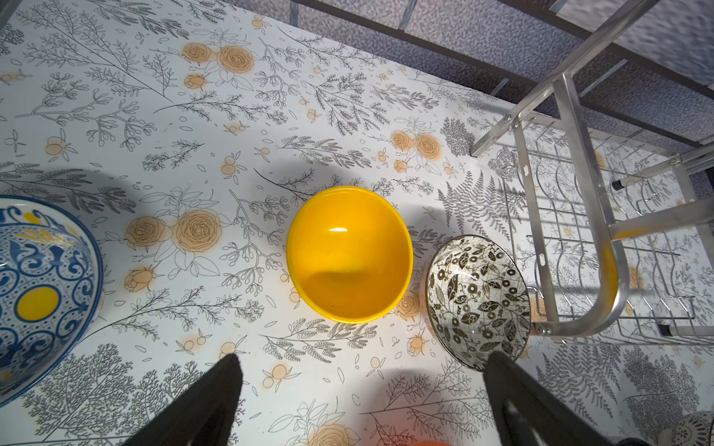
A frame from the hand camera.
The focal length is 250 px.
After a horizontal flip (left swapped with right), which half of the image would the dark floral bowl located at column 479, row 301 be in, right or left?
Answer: Left
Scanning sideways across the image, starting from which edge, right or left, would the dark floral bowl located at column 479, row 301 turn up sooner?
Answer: Right
